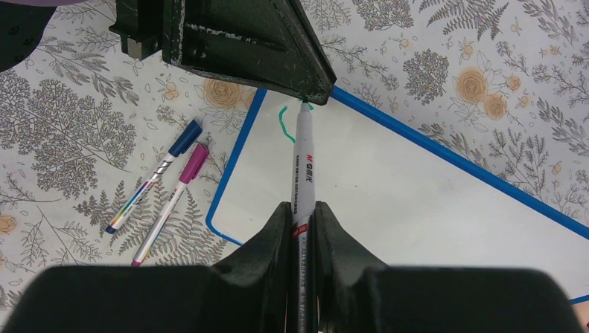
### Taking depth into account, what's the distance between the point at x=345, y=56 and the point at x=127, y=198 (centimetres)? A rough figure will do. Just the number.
28

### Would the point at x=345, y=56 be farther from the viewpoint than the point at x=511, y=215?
yes

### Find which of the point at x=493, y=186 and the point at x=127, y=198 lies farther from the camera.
point at x=127, y=198

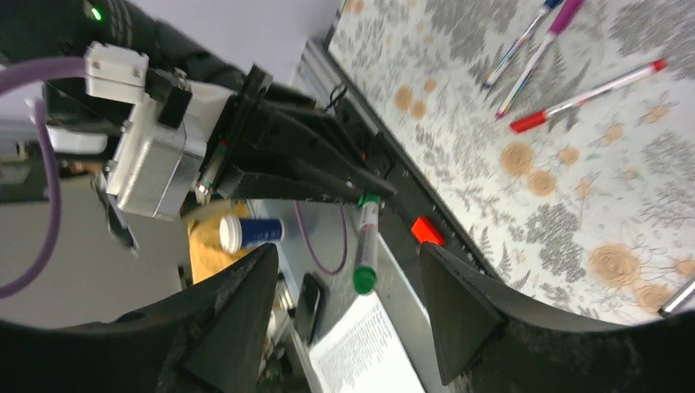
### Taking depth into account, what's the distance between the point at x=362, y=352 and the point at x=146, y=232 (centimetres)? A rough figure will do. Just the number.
202

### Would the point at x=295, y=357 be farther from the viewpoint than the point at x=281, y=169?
yes

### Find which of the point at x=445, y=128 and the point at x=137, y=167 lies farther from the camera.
point at x=445, y=128

